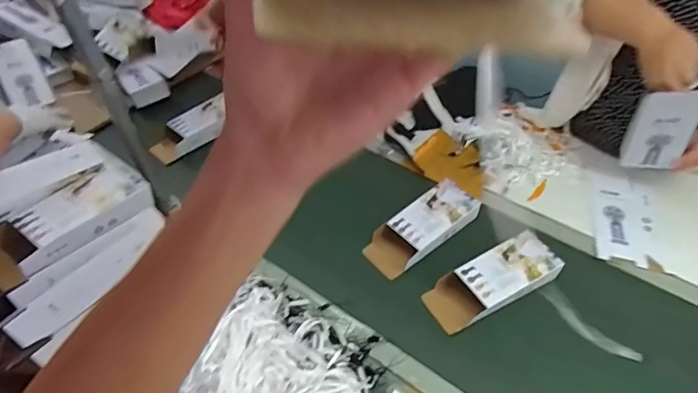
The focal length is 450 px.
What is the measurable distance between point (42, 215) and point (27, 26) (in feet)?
2.915

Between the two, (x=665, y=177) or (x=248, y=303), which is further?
(x=665, y=177)

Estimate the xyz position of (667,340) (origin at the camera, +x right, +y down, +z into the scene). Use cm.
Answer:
(59.1, 26.8, 83.4)

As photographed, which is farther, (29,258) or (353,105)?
(29,258)

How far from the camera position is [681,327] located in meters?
0.822

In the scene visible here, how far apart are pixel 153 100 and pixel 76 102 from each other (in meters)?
0.202

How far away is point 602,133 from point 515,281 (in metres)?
0.482

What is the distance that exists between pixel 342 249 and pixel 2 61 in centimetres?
103.3

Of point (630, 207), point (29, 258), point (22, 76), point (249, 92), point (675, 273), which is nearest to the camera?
point (249, 92)

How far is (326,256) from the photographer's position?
93.6cm

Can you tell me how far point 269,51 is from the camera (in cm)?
20.0

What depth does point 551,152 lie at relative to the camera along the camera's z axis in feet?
3.513

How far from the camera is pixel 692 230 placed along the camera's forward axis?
92.8 centimetres

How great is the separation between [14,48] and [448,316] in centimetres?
127.0

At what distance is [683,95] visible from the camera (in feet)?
2.467

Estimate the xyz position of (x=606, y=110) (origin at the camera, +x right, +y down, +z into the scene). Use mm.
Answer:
(583, -195, 1017)

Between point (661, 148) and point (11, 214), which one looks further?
point (661, 148)

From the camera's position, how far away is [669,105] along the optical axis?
78.2 centimetres

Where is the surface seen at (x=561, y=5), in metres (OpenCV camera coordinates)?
(0.415, -0.373, 0.877)

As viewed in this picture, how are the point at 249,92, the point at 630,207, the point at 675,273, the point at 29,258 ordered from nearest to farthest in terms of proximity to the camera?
the point at 249,92, the point at 29,258, the point at 675,273, the point at 630,207

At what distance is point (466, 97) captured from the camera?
1116 mm

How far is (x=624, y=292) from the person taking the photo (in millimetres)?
883

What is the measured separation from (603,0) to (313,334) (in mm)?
818
